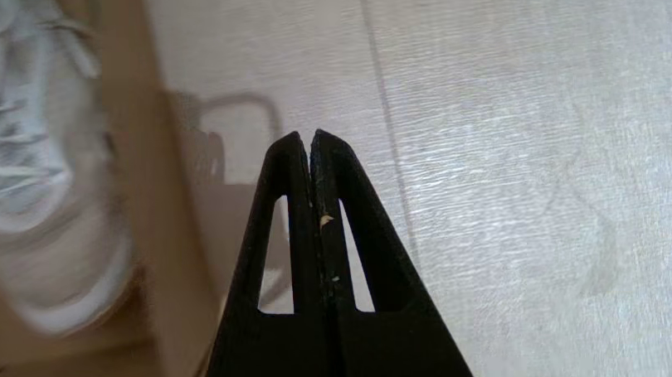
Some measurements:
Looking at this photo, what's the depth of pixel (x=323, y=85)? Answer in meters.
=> 0.363 m.
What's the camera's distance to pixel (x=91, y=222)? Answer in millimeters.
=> 285 mm.
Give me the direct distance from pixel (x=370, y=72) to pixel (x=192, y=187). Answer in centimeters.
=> 14.4 cm.
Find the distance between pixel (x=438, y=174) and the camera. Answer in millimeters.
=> 371 mm.
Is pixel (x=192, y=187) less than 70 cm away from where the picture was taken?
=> Yep.
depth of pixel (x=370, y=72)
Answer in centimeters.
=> 36.4 cm.
